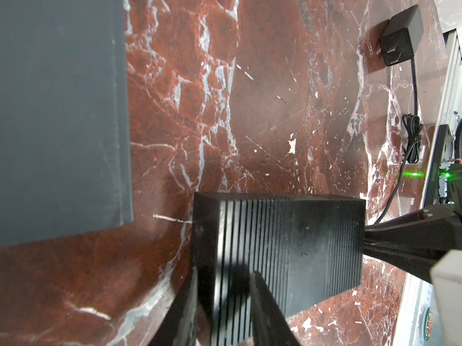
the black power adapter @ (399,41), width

5.0 cm or so.

